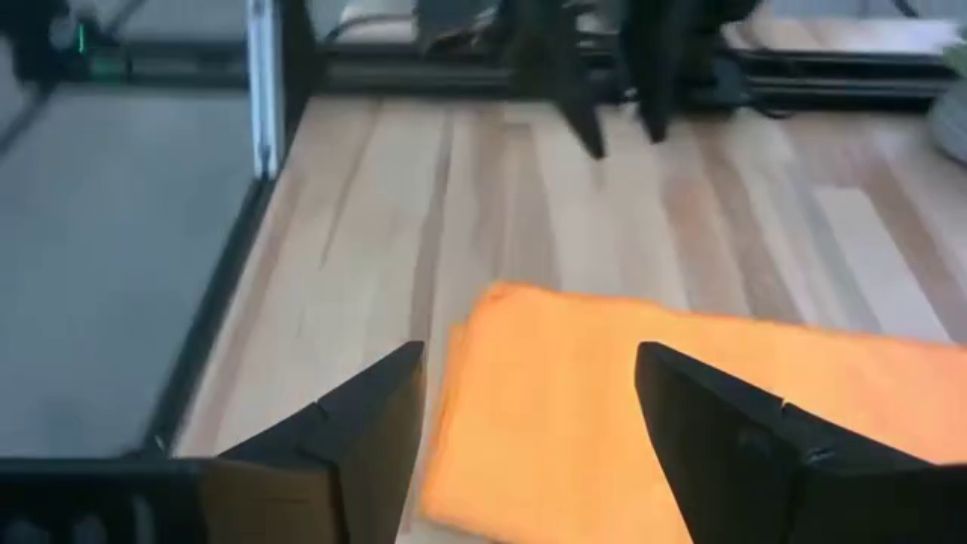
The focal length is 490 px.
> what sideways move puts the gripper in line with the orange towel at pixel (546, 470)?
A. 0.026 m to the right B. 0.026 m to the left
A.
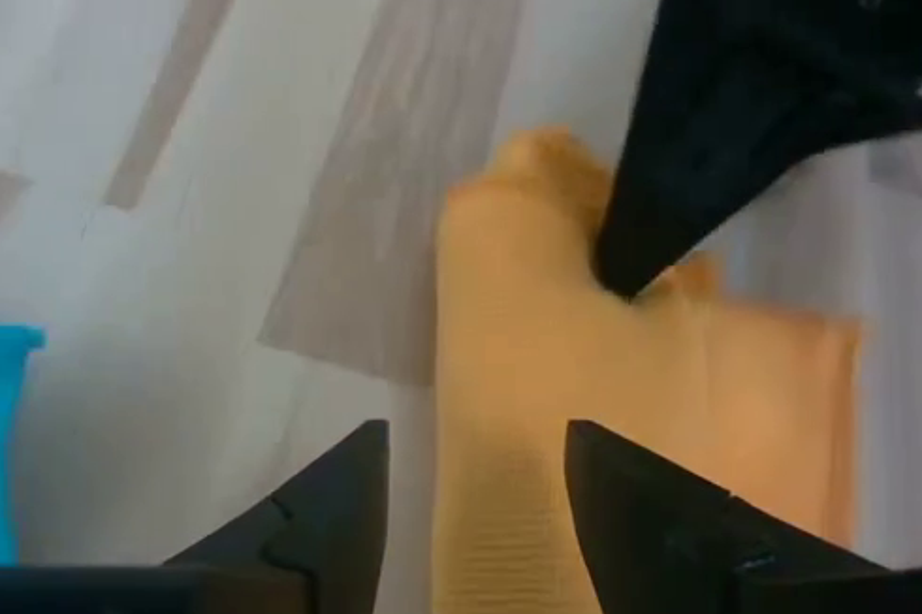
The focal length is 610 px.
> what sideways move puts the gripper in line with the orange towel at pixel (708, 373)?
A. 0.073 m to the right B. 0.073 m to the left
A.
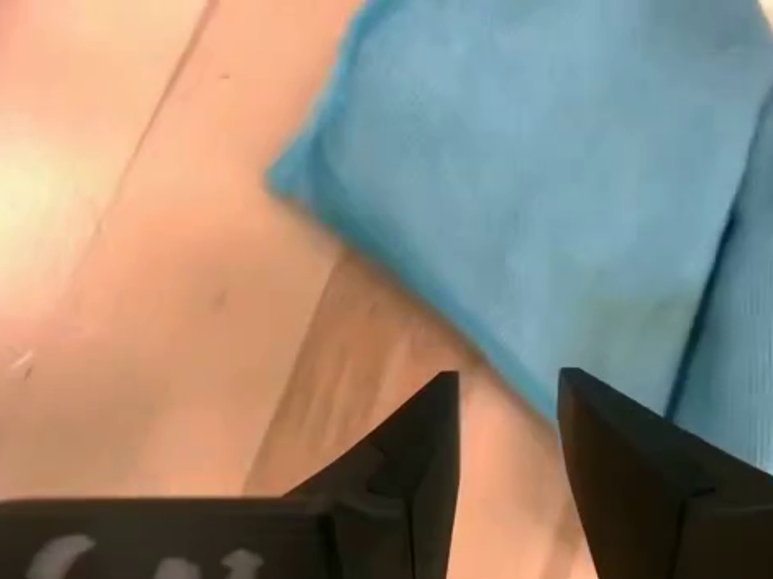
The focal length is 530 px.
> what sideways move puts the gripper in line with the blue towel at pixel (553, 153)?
0.015 m to the right
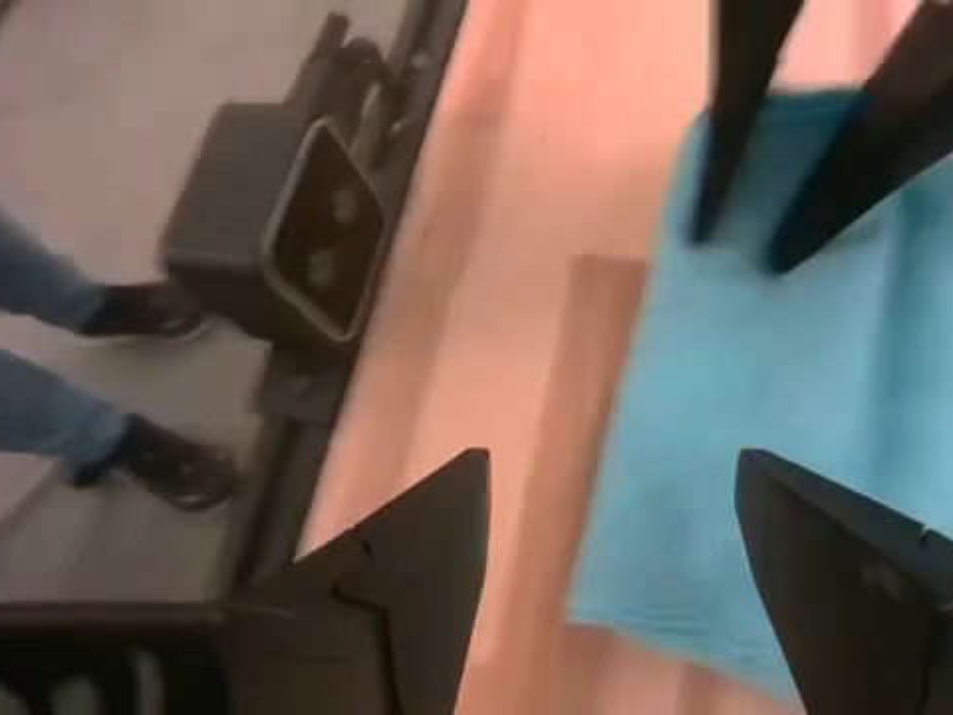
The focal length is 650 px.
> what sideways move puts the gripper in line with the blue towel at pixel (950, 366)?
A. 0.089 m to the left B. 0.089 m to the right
B.
